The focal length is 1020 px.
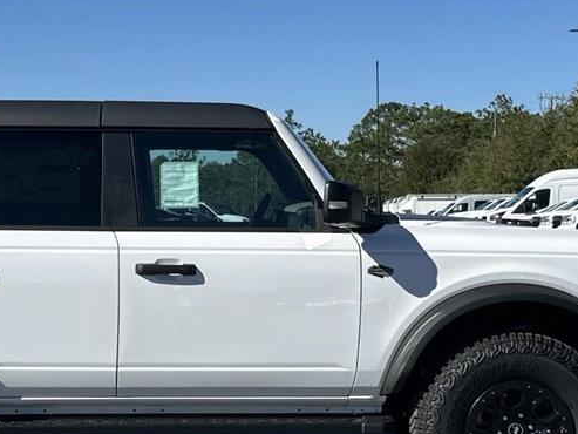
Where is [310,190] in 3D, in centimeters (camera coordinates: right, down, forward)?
(10, -12, 479)

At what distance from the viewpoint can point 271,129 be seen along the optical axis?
4.89m

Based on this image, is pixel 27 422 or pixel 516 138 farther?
pixel 516 138

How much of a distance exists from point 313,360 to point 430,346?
602 mm

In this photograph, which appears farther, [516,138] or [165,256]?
[516,138]

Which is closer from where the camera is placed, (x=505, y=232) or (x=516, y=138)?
(x=505, y=232)

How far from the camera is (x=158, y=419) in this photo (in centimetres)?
462

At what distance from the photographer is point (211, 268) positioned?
4595 mm

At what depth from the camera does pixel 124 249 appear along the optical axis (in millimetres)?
4569

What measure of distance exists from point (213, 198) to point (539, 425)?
1.82 metres

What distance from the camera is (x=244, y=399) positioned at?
4697 mm

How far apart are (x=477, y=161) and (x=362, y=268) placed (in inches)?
2520

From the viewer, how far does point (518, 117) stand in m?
62.6

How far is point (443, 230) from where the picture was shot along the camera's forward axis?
4916 mm

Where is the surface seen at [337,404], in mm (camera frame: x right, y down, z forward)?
(223, 875, 4788)

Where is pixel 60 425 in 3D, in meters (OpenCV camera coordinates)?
(-1.03, 0.94, 4.51)

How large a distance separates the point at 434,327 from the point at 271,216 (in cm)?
90

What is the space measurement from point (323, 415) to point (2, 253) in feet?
5.45

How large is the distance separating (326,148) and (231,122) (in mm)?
15296

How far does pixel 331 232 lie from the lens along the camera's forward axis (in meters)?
4.76

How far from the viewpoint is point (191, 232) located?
467cm
